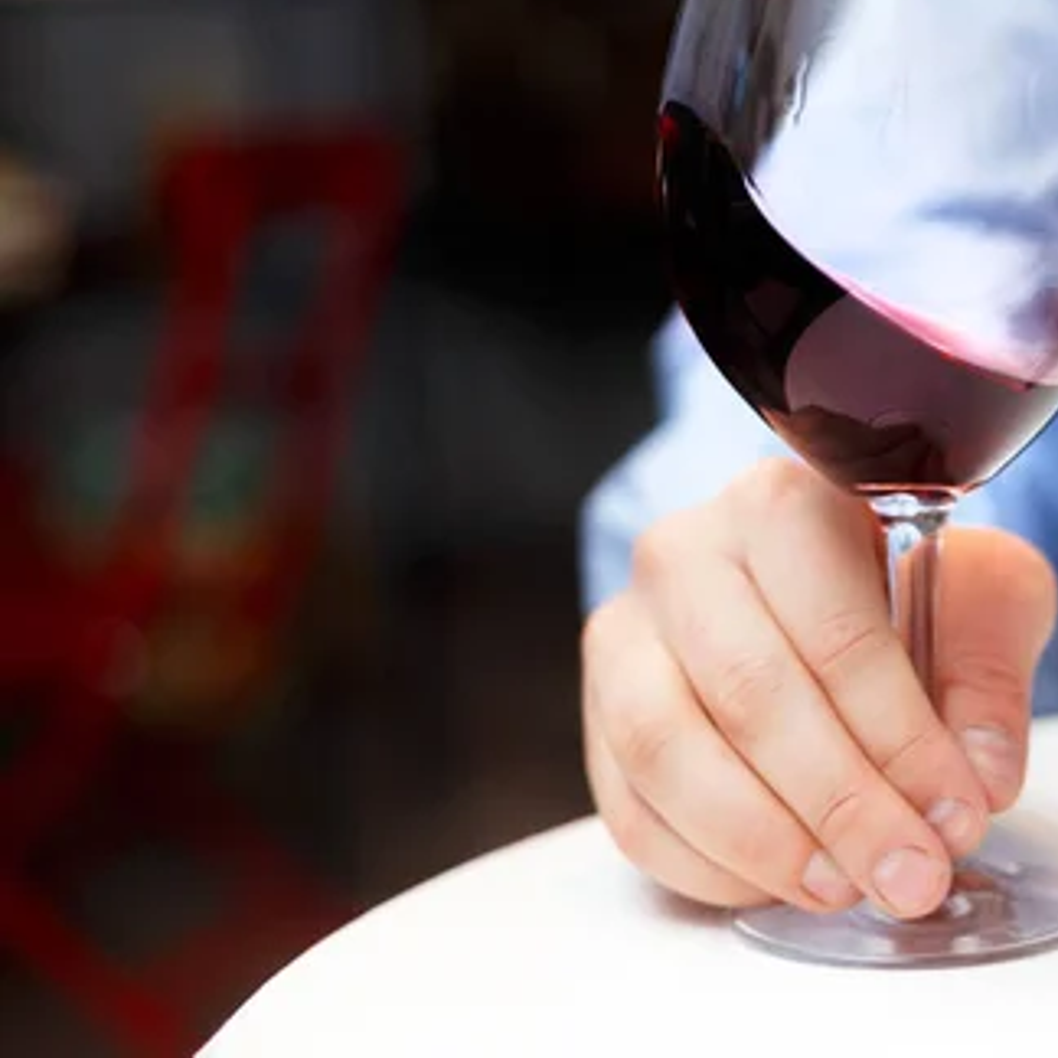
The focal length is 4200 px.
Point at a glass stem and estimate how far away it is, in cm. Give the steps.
Position in the image: (915, 576)
Edge pixels: (909, 497), (935, 706)
Size in the image = sqrt((935 - 909)**2 + (706 - 497)**2) = 211 px
Physical size ~ 4.5 cm
Distance = focal length * physical size / size in the image = 4200 * 4.5 / 211 = 89.6 cm
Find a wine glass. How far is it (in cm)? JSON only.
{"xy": [906, 233], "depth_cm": 83.6}
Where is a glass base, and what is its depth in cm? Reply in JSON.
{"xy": [951, 935], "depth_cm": 87.6}
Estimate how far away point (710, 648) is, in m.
0.91
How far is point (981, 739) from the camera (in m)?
0.91
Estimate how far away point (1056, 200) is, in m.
0.84
